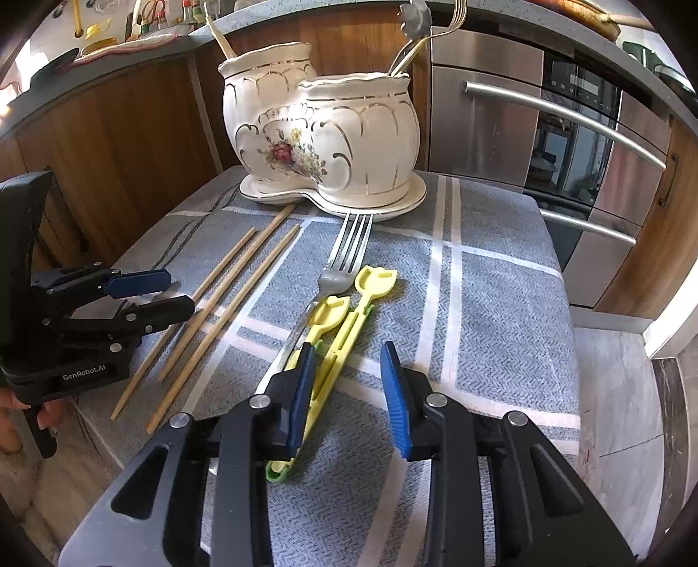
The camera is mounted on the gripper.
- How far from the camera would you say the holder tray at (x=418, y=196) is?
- 19.9 cm
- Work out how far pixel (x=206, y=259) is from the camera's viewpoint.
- 20.7 cm
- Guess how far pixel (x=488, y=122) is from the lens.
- 35.5 cm
